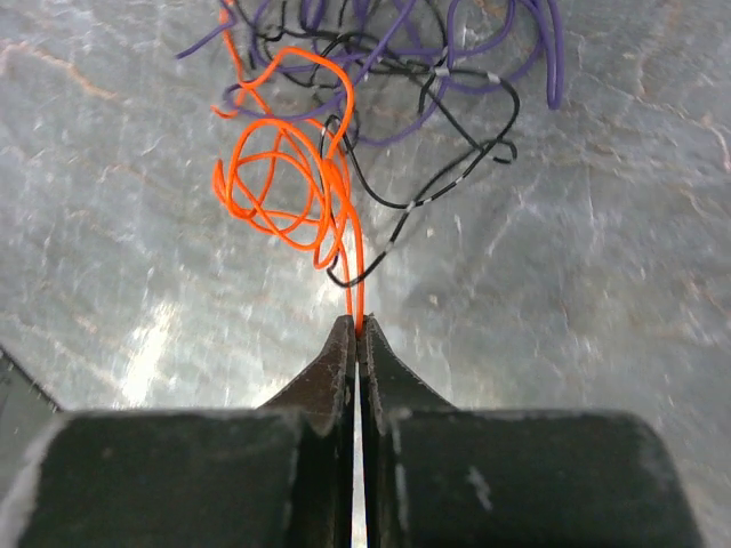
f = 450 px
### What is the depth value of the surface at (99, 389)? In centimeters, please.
About 25.3cm.

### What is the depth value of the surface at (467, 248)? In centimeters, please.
About 16.4cm.

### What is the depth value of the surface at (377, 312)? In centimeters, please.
About 18.2cm.

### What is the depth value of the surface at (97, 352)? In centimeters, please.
About 24.9cm.

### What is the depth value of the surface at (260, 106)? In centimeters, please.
About 18.5cm.

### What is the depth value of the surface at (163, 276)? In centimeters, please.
About 22.1cm.

